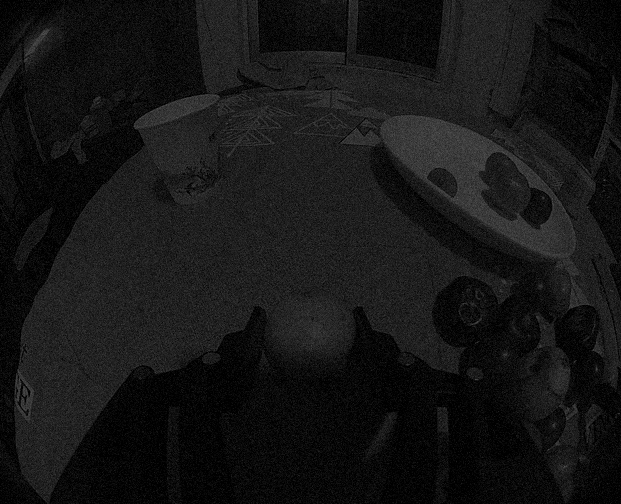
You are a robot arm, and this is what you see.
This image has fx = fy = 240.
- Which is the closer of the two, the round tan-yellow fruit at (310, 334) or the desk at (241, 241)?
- the round tan-yellow fruit
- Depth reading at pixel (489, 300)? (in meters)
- 0.106 metres
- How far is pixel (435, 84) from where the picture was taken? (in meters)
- 0.951 metres
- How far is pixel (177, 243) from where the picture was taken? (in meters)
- 0.158 metres
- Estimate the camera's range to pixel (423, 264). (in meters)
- 0.149 metres
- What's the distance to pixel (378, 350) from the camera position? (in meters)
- 0.083 metres
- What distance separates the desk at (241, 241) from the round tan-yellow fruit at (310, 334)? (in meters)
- 0.092 metres
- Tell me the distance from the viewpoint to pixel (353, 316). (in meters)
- 0.108 metres
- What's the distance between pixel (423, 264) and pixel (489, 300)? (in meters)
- 0.054 metres
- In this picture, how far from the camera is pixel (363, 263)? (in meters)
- 0.150 metres
